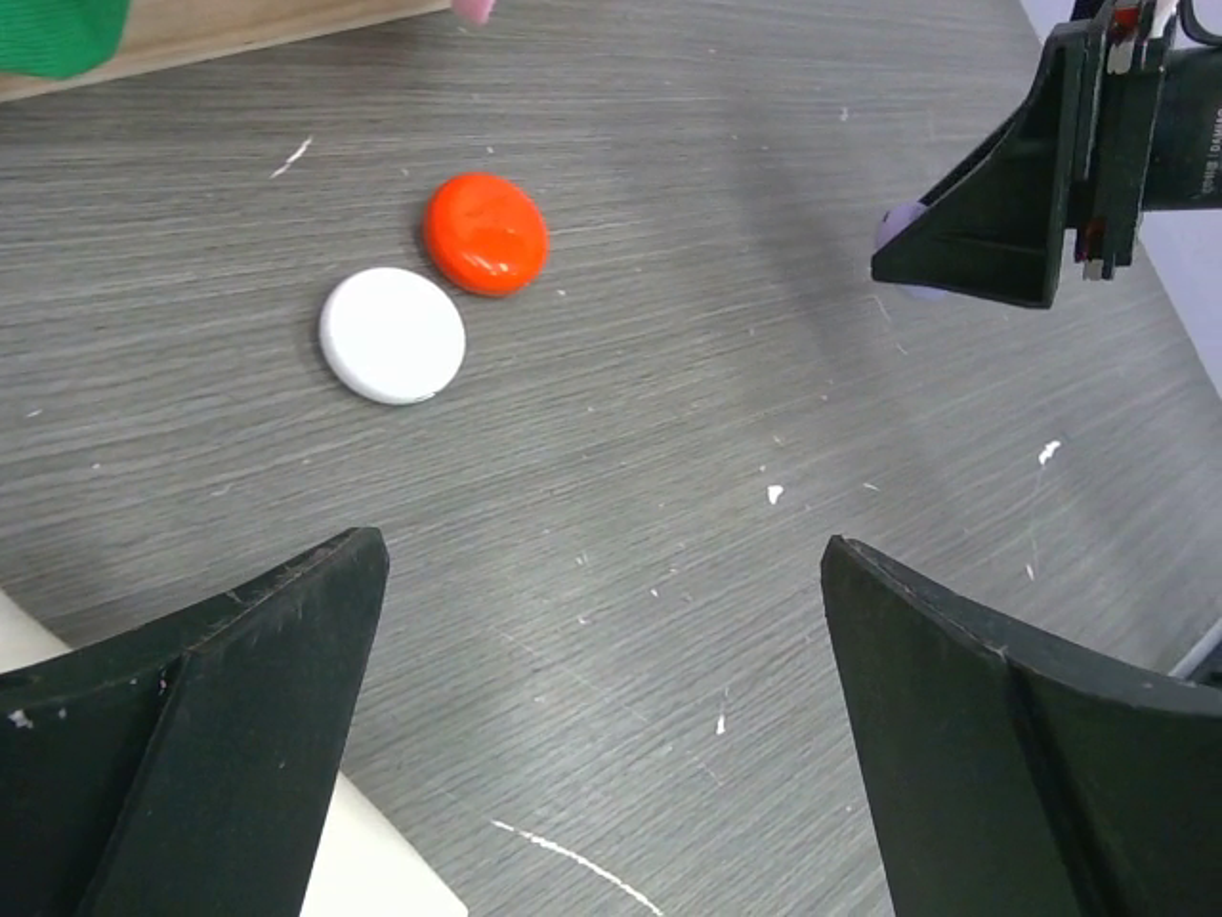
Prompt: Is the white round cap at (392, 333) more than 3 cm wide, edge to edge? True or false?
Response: True.

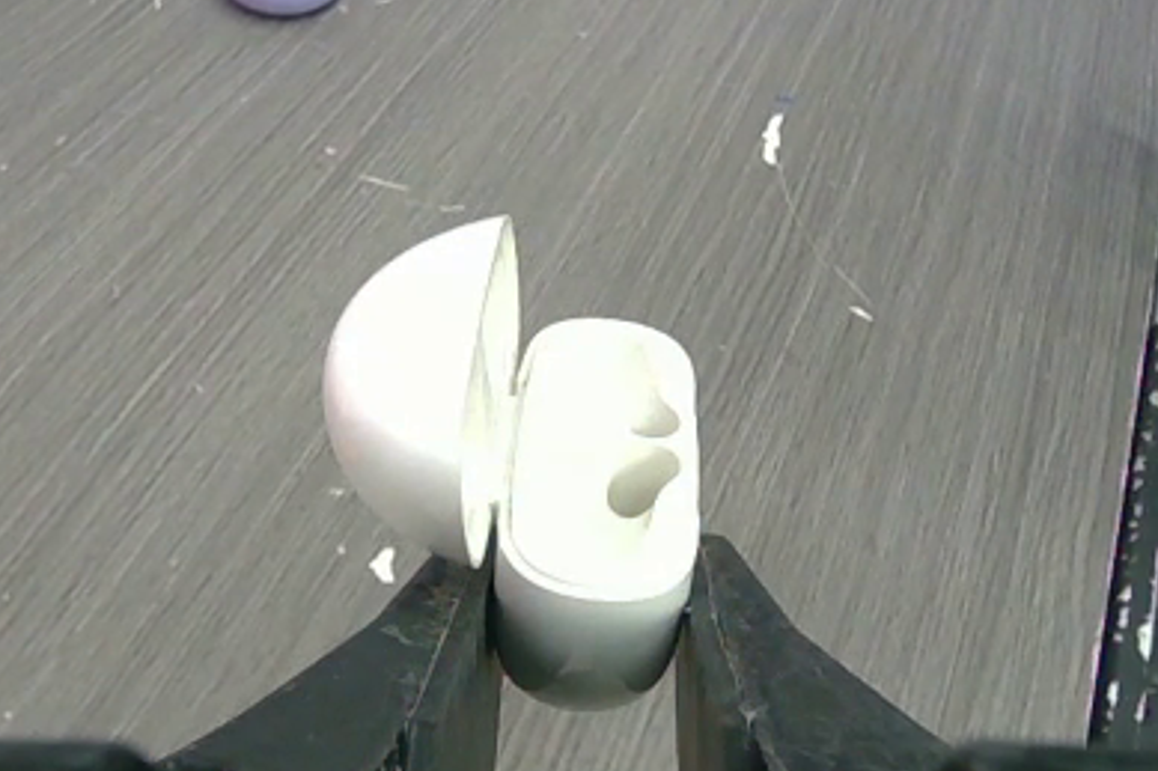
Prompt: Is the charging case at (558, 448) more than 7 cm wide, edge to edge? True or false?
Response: False.

